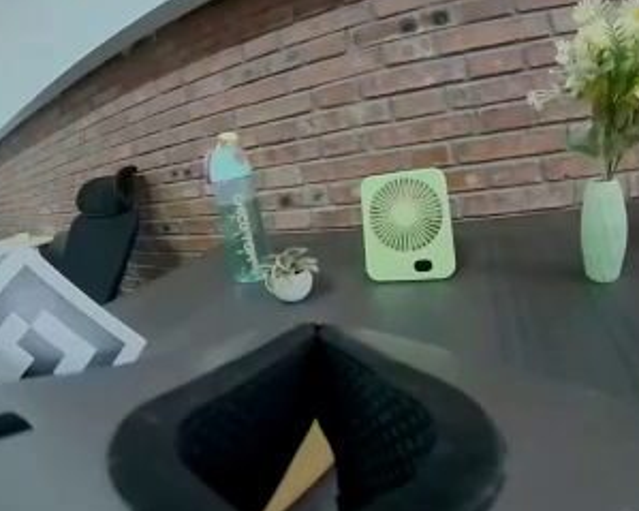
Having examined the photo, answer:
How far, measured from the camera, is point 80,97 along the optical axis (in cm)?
107.0

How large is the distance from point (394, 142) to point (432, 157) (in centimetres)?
9.2

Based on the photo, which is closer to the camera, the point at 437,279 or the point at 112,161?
the point at 437,279

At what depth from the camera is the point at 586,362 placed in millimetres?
246

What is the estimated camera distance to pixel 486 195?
640 millimetres

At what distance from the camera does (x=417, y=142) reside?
25.65 inches

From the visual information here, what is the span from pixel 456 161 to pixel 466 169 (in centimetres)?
3.0

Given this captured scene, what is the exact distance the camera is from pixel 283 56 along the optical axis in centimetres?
68.8

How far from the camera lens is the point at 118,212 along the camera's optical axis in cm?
93.2

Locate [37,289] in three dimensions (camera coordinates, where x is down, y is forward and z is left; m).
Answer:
(0.019, 0.102, 0.105)

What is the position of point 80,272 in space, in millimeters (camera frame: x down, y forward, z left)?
(93, 965, 796)

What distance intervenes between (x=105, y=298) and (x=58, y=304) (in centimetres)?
90.3

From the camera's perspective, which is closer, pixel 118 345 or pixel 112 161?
pixel 118 345

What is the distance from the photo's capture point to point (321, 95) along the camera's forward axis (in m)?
0.691

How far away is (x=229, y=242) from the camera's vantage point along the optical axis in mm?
584

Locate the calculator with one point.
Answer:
(291, 473)

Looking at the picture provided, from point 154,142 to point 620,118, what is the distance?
3.799ft

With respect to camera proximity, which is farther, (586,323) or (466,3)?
(466,3)
